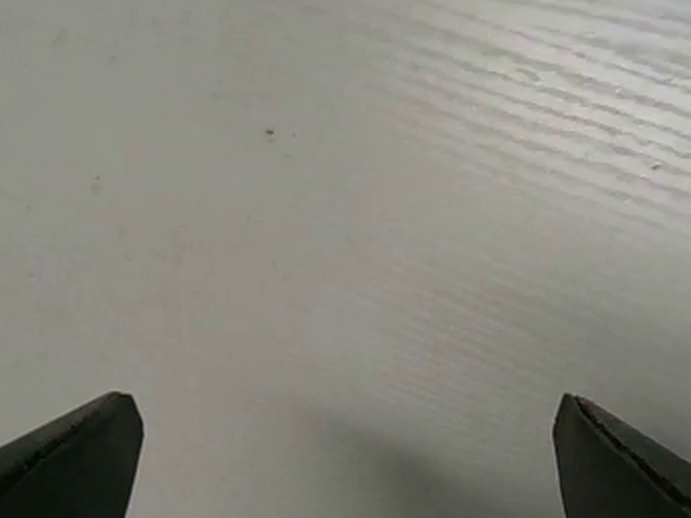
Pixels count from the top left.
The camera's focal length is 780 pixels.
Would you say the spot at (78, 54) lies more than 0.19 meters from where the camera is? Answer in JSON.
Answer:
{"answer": true}
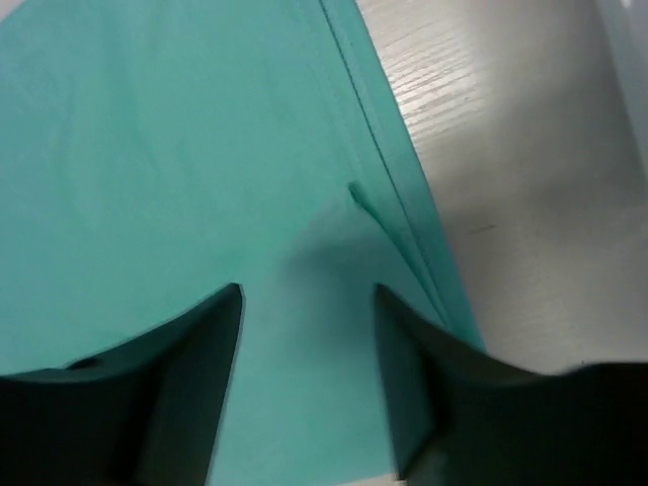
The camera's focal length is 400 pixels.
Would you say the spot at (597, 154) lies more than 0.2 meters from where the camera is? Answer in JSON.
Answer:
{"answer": false}
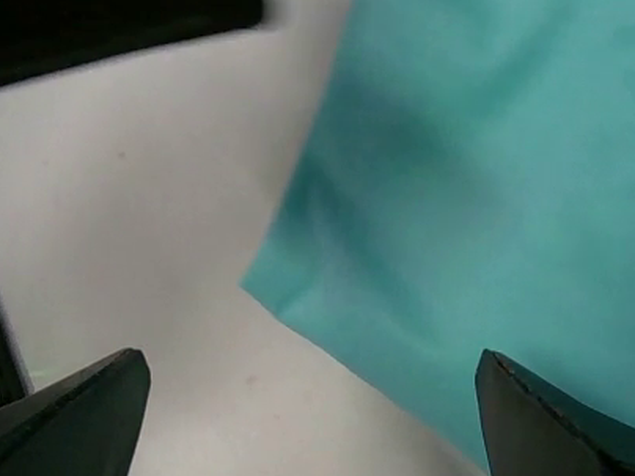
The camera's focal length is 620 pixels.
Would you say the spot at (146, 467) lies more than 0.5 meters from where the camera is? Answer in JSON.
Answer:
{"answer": false}
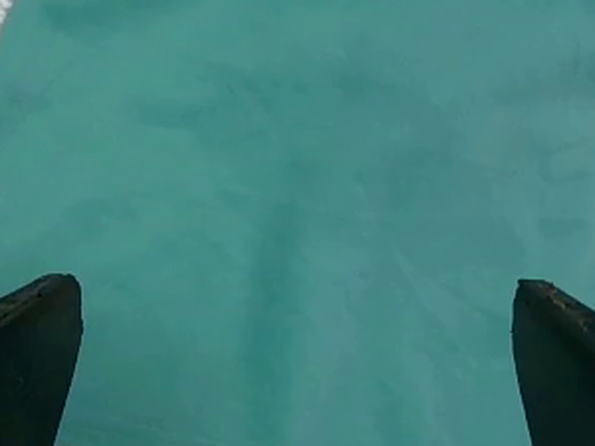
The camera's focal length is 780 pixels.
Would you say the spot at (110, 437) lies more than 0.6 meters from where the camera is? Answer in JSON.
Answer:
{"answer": false}
